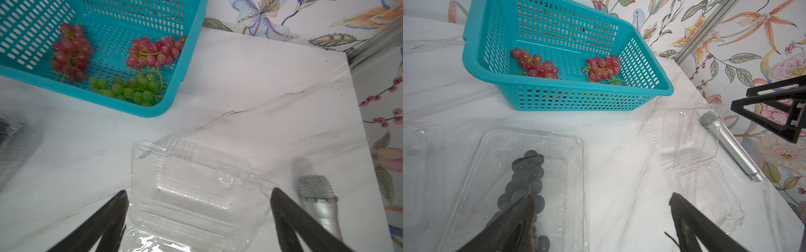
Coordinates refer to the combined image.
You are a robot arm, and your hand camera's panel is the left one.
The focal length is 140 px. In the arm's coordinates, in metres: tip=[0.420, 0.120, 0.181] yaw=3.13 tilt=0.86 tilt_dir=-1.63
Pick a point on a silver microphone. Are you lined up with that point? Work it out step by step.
Silver microphone: at (319, 201)
Going straight down, the gripper lands at: (192, 191)
Error right in the image ≈ 0.200 m
Error up in the image ≈ -0.011 m
Image right, in the arm's axes = (cos(yaw), sin(yaw)) = (cos(3.13), sin(3.13)) = (-1.000, 0.012)
Image up, in the arm's axes = (-sin(yaw), cos(yaw)) = (-0.012, -1.000)
Move = error right × image right + error up × image up = 0.200 × (-1.000, 0.012) + (-0.011) × (-0.012, -1.000) = (-0.200, 0.013) m
New position = tip + move = (0.420, 0.120) + (-0.200, 0.013) = (0.220, 0.133) m
Length of the move = √((-0.200)² + 0.013²) = 0.200 m
Lined up (within 0.02 m)? 0.200 ≥ 0.02, so no
